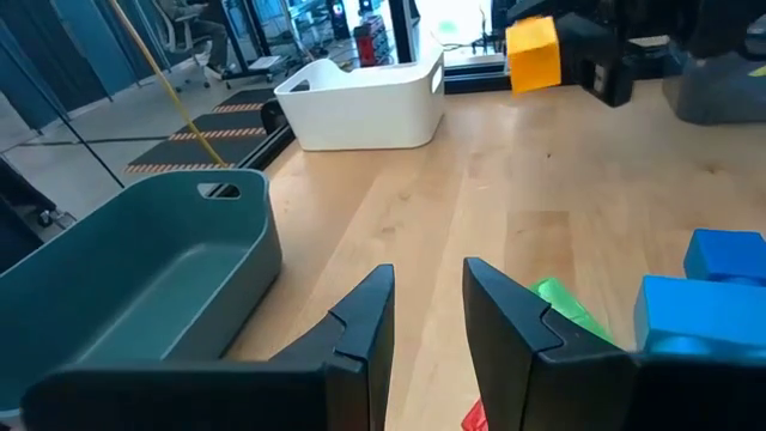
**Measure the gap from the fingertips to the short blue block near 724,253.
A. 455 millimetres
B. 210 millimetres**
B

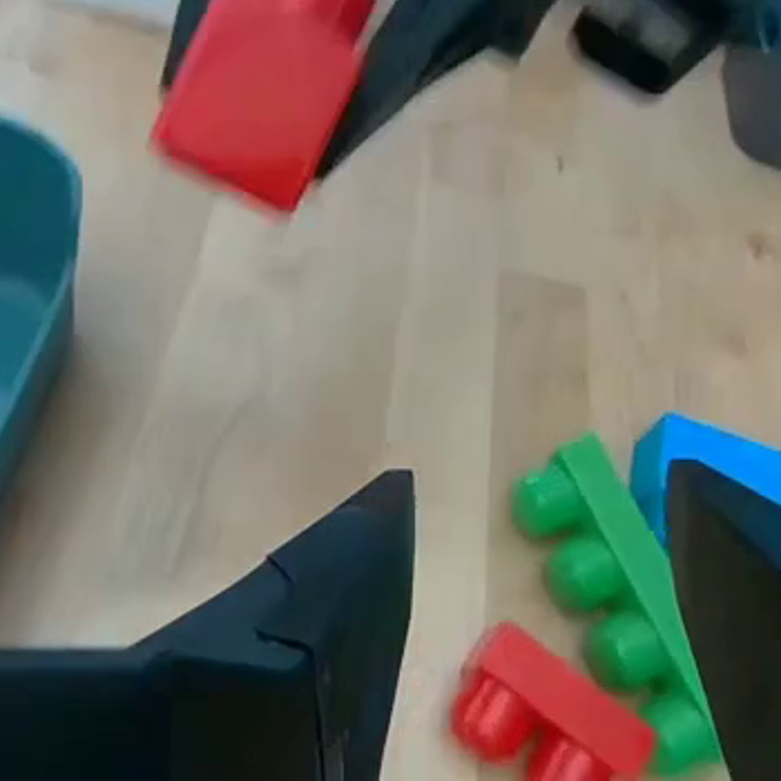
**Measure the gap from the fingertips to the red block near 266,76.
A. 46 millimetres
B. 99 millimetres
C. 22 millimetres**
B

